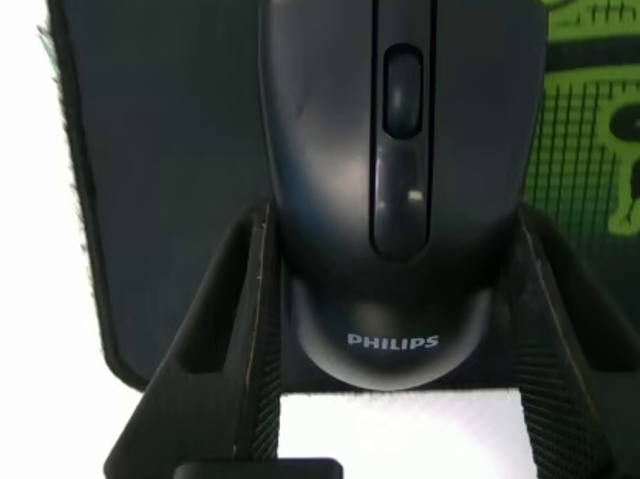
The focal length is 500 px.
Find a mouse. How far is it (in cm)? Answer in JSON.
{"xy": [404, 45], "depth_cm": 9.0}
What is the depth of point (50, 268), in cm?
15.0
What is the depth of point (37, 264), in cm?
14.9
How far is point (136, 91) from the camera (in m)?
0.134
